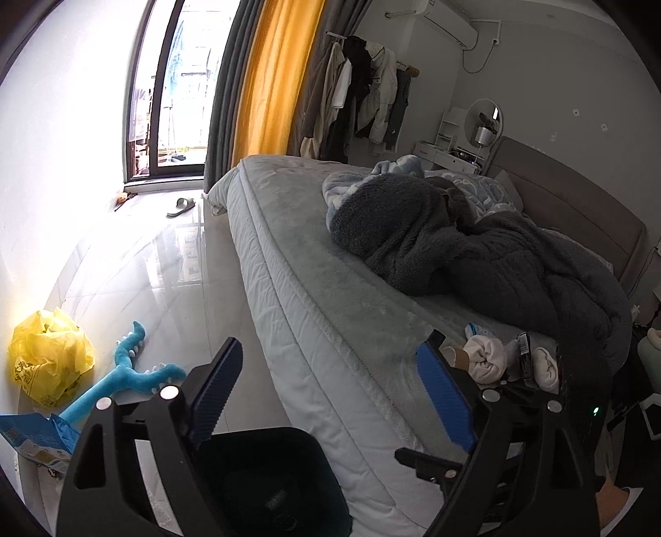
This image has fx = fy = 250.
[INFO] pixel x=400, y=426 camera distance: 8.7 in
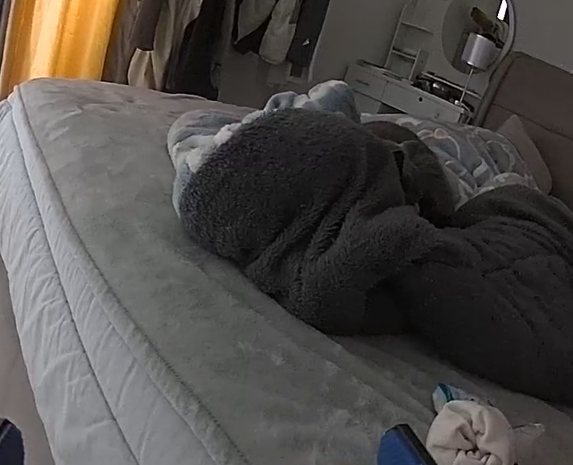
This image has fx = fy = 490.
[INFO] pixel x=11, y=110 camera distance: 36.8 in
